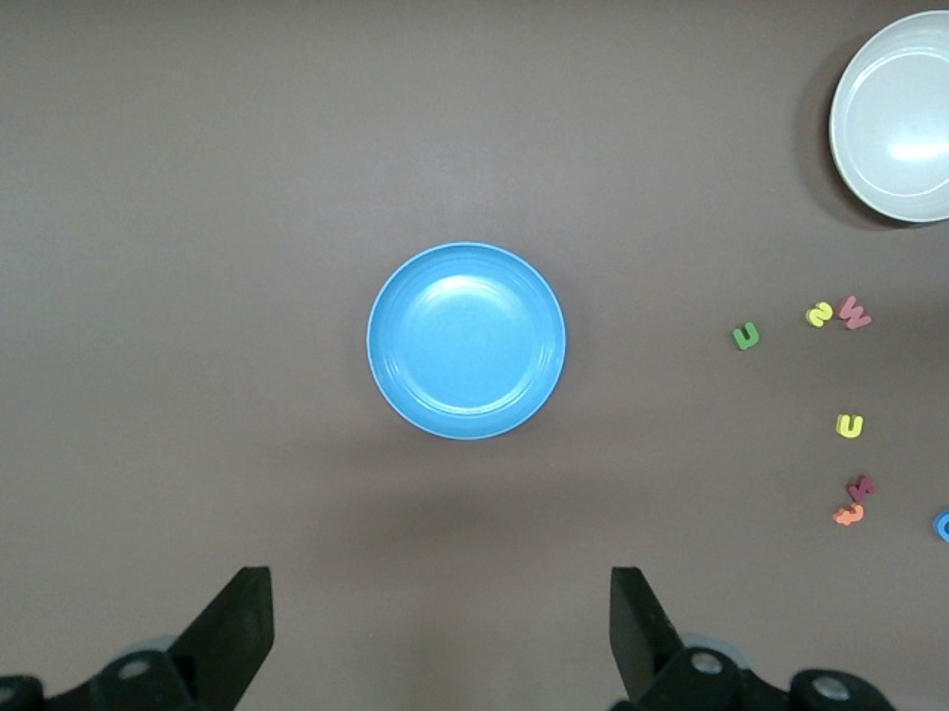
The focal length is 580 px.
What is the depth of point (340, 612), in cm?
63.0
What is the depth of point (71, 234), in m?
0.575
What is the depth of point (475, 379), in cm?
59.5
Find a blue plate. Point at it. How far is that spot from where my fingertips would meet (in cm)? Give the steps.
Where the fingertips would meet: pixel (443, 579), depth ≈ 16.4 cm
Blue plate: pixel (466, 339), depth ≈ 59.1 cm
Ahead = object depth - fingertip depth = 59.1 - 16.4 = 42.7 cm
Right of the fingertips ≈ -0.3 cm
Down from the fingertips ≈ -8.5 cm
Straight-line distance = sqrt(ahead^2 + right^2 + down^2) = sqrt(42.7^2 + (-0.3)^2 + (-8.5)^2) = 43.5 cm
